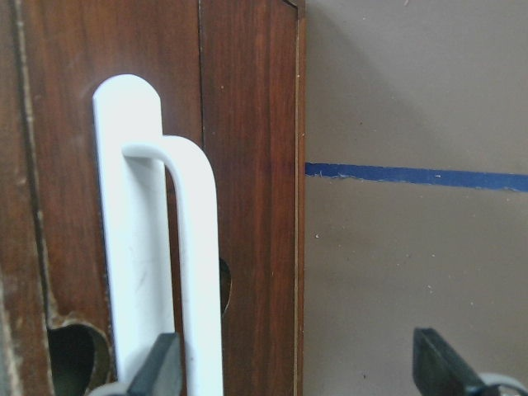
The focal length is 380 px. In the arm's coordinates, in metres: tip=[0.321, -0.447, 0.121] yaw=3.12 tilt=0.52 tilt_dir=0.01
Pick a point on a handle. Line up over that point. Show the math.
Handle: pixel (134, 150)
Going straight down, the gripper lands at: (372, 262)
Gap right in the picture ~ -0.040 m
Gap up in the picture ~ 0.078 m
Picture right, in the arm's axes = (cos(yaw), sin(yaw)) = (cos(3.12), sin(3.12)) = (-1.000, 0.022)
Picture up, in the arm's axes = (-sin(yaw), cos(yaw)) = (-0.022, -1.000)
Move = gap right * picture right + gap up * picture up = -0.040 * (-1.000, 0.022) + 0.078 * (-0.022, -1.000) = (0.038, -0.079) m
Target = tip + move = (0.321, -0.447) + (0.038, -0.079) = (0.359, -0.526) m
Distance to move = sqrt(0.038**2 + (-0.079)**2) = 0.088 m
Lined up before the move (within 0.02 m)? 0.088 >= 0.02, so no
